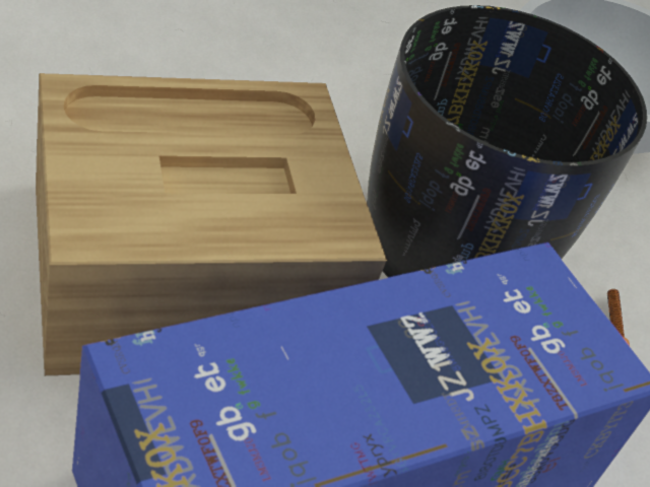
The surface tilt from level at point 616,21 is 82°.
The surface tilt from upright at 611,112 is 1°.
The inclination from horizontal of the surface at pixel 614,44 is 60°.
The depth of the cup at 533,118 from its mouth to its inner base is 6 cm.
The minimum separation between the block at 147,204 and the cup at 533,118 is 1 cm.
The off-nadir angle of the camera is 46°.
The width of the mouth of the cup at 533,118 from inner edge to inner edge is 7 cm.
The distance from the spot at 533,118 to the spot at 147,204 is 14 cm.
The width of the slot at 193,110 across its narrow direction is 2 cm.
